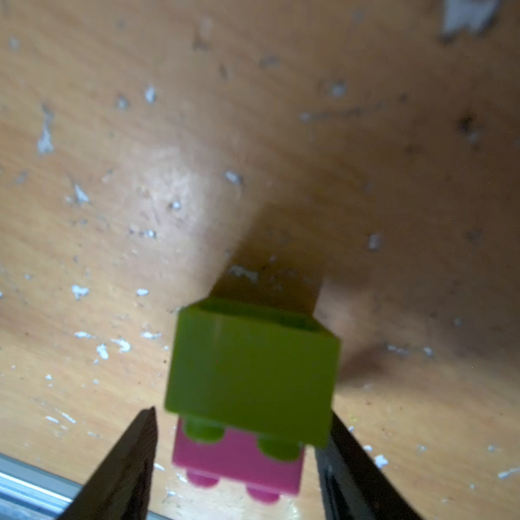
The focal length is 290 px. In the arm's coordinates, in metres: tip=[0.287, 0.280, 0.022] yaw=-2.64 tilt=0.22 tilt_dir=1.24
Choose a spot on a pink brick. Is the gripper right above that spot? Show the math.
Pink brick: at (238, 464)
Spot straight below the gripper: (227, 424)
Error right in the image: about 0.005 m
Error up in the image: about 0.015 m (measured in the arm's xy plane; from this camera angle, the point appears below the landing spot)
Image right, in the arm's axes = (cos(yaw), sin(yaw)) = (cos(-2.64), sin(-2.64)) = (-0.877, -0.481)
Image up, in the arm's axes = (-sin(yaw), cos(yaw)) = (0.481, -0.877)
Move = error right * image right + error up * image up = 0.005 * (-0.877, -0.481) + 0.015 * (0.481, -0.877) = (0.003, -0.016) m
Target = tip + move = (0.287, 0.280) + (0.003, -0.016) = (0.290, 0.264) m
Distance to move = sqrt(0.003^2 + (-0.016)^2) = 0.016 m
Lined up (within 0.02 m)? 0.016 < 0.02, so yes
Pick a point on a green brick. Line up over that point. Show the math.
Green brick: at (249, 373)
Spot straight below the gripper: (227, 424)
Error right in the image: about 0.006 m
Error up in the image: about 0.039 m
Image right, in the arm's axes = (cos(yaw), sin(yaw)) = (cos(-2.64), sin(-2.64)) = (-0.877, -0.481)
Image up, in the arm's axes = (-sin(yaw), cos(yaw)) = (0.481, -0.877)
Move = error right * image right + error up * image up = 0.006 * (-0.877, -0.481) + 0.039 * (0.481, -0.877) = (0.013, -0.037) m
Target = tip + move = (0.287, 0.280) + (0.013, -0.037) = (0.300, 0.243) m
Distance to move = sqrt(0.013^2 + (-0.037)^2) = 0.039 m
Lined up before the move (within 0.02 m)? 0.039 >= 0.02, so no
